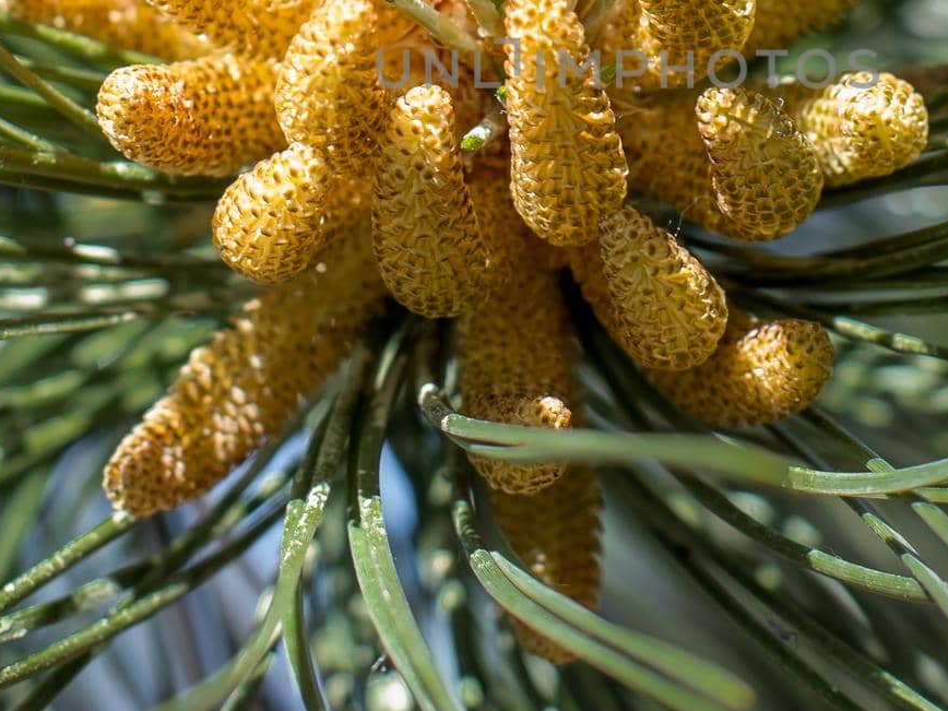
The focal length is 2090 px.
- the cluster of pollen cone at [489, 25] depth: 14.6 cm.
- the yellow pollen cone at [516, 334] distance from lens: 15.1 cm.
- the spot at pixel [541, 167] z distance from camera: 13.4 cm.
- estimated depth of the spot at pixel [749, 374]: 14.3 cm.
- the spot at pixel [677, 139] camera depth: 15.2 cm.
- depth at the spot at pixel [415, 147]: 13.5 cm.
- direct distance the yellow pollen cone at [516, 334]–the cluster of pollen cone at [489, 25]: 2.3 cm.
